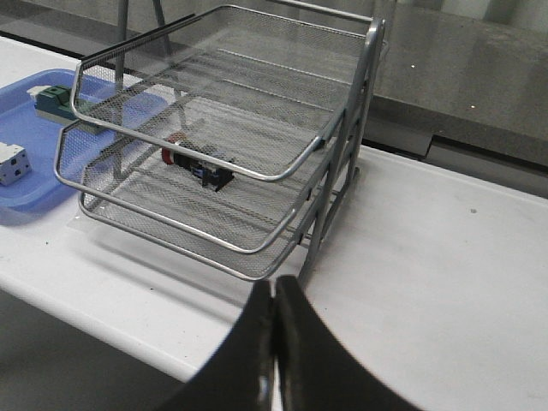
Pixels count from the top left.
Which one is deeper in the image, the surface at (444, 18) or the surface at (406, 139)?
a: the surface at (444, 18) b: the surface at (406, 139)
a

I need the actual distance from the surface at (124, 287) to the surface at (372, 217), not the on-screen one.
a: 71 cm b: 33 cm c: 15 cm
b

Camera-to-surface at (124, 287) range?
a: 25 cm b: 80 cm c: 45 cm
c

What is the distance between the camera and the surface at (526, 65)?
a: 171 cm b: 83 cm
b

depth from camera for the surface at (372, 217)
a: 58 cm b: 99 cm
a

